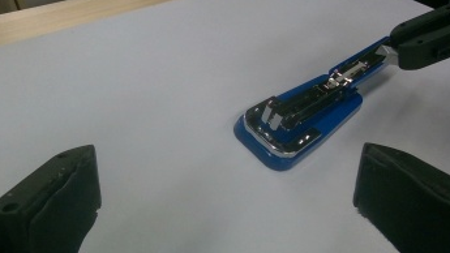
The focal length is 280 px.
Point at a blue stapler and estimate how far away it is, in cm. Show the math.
Position in the image: (287, 124)
Endpoints: (252, 152), (385, 46)
Apparent span = sqrt((385 - 252)**2 + (152 - 46)**2) = 170 px
Real span ~ 13.2 cm
Depth = focal length * real span / apparent span = 280 * 13.2 / 170 = 21.7 cm
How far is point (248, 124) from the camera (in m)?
0.224
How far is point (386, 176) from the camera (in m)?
0.073
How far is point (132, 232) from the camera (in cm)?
17.5
